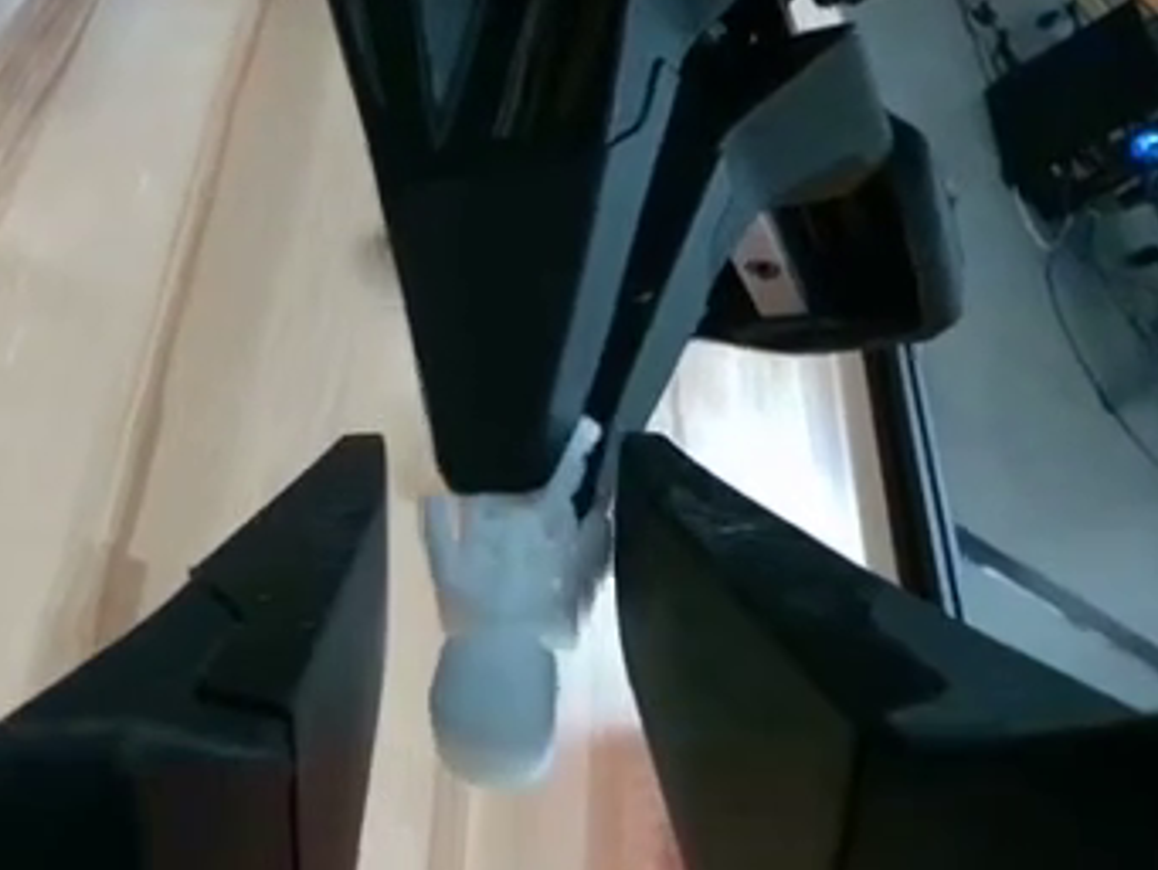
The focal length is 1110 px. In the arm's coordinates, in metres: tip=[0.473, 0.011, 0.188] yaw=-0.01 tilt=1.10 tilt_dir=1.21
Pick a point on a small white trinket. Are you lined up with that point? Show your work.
Small white trinket: at (494, 644)
Going straight down, the gripper lands at: (524, 499)
Error right in the image ~ -0.001 m
Error up in the image ~ -0.013 m
Image right, in the arm's axes = (cos(yaw), sin(yaw)) = (cos(-0.01), sin(-0.01)) = (1.000, -0.010)
Image up, in the arm's axes = (-sin(yaw), cos(yaw)) = (0.010, 1.000)
Move = error right * image right + error up * image up = -0.001 * (1.000, -0.010) + (-0.013) * (0.010, 1.000) = (-0.001, -0.013) m
New position = tip + move = (0.473, 0.011) + (-0.001, -0.013) = (0.472, -0.002) m
Distance to move = sqrt((-0.001)**2 + (-0.013)**2) = 0.013 m
Lined up (within 0.02 m)? 0.013 < 0.02, so yes
